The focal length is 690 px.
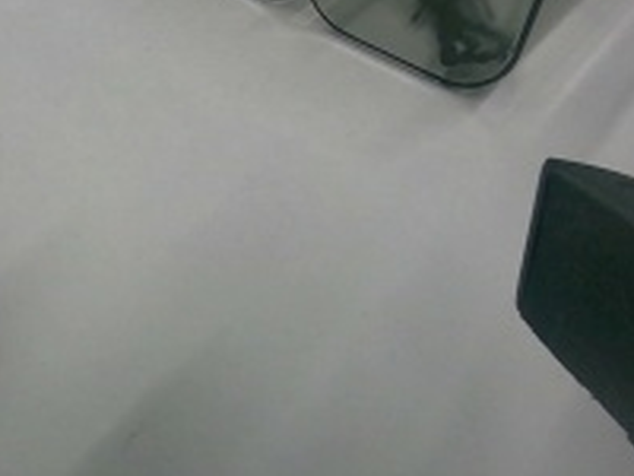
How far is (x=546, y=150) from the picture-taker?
0.564 feet

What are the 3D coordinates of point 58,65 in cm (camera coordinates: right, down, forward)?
(-7.0, -4.7, 17.8)

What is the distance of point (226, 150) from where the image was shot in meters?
0.163

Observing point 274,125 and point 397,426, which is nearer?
point 397,426

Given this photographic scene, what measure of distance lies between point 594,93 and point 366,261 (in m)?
0.083

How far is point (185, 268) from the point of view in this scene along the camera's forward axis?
0.141 m

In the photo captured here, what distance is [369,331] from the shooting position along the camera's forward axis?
0.447 ft

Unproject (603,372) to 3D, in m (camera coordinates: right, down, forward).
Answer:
(0.035, 0.016, 0.092)

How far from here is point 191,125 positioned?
167mm

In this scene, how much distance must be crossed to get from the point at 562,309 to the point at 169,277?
7.5 centimetres

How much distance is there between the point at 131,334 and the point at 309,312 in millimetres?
35

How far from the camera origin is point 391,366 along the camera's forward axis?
0.434ft

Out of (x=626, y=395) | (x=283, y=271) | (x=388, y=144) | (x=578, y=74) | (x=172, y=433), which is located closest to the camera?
(x=626, y=395)

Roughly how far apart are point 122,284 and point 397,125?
0.258ft

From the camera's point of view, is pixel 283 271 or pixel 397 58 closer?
pixel 283 271

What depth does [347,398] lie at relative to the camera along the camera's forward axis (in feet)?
0.417

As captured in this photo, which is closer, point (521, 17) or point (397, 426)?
point (397, 426)

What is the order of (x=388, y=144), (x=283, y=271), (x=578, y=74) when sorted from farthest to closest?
(x=578, y=74)
(x=388, y=144)
(x=283, y=271)

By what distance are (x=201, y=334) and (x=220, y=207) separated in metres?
0.032

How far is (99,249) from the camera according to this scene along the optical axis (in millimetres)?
142

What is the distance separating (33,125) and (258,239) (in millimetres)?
66

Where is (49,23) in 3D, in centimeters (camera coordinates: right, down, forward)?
(-7.8, -6.2, 18.9)

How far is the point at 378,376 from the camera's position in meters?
0.131
